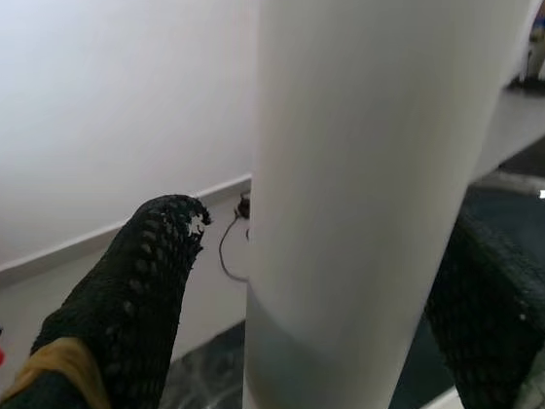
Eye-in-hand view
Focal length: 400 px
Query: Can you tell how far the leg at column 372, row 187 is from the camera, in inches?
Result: 2.5 in from the camera.
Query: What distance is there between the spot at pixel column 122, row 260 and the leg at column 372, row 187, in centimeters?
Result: I'd say 4.4 cm.
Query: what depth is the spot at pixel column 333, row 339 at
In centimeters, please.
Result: Estimated at 7.5 cm.
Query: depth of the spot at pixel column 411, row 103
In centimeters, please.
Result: It's about 6.0 cm away.
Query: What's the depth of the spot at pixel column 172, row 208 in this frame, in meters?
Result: Roughly 0.086 m.
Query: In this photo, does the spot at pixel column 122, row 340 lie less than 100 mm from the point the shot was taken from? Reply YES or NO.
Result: YES
